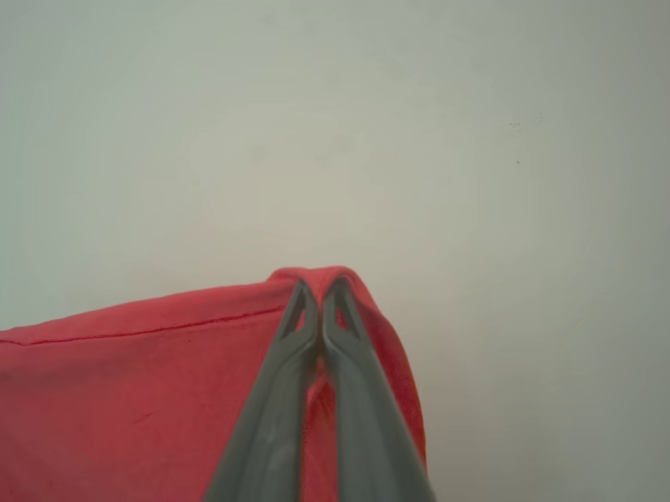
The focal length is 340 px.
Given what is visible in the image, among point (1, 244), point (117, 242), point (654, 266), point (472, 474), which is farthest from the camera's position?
point (1, 244)

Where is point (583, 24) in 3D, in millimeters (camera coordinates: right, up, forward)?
(187, 171, 262)

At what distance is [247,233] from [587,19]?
328mm

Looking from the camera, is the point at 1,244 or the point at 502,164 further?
the point at 1,244

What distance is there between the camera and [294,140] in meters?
0.315

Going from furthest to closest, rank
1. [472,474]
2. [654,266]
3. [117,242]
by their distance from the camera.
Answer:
1. [117,242]
2. [472,474]
3. [654,266]

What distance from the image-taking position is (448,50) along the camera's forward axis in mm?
292

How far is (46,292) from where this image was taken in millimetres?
447

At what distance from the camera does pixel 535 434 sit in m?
0.290

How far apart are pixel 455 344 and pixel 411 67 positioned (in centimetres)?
24.3

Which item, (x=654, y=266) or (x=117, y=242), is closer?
(x=654, y=266)

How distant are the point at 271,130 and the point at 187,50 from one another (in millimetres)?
134

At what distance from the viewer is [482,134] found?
27.0 centimetres

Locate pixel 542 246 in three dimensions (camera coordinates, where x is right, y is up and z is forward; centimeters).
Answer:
(16.1, 0.4, 26.5)

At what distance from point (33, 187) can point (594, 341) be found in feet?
2.034

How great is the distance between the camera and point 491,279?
0.281 meters

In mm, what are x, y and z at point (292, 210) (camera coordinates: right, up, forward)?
(-39, 38, 325)

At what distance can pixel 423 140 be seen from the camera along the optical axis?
28.2cm

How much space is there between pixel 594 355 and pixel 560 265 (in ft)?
0.261

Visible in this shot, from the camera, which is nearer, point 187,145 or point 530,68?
point 530,68

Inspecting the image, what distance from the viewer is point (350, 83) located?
1.021 ft

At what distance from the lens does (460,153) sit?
274 mm

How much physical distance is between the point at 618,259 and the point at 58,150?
1.866 ft
